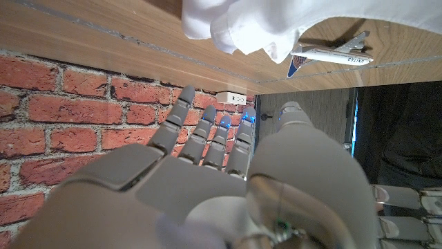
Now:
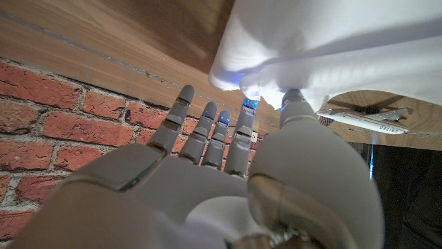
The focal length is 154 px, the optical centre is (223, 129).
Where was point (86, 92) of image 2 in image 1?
[63, 71]
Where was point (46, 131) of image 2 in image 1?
[32, 115]
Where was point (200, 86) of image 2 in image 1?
[178, 43]
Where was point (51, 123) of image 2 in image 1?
[35, 107]
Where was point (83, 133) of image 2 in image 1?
[72, 114]
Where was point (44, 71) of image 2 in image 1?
[11, 52]
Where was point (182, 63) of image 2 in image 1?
[154, 15]
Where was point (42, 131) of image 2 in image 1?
[28, 116]
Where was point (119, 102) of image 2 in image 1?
[100, 78]
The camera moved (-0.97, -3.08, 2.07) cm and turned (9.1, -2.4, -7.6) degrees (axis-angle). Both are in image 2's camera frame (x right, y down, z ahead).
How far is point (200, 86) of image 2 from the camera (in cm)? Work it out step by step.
Match in image 1: (178, 43)
Lens distortion: small, but non-square pixels can throw off triangulation
Depth by eye ≈ 24.6 cm
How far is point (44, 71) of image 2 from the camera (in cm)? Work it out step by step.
Match in image 1: (11, 52)
Lens distortion: small, but non-square pixels can throw off triangulation
Depth by eye ≈ 34.1 cm
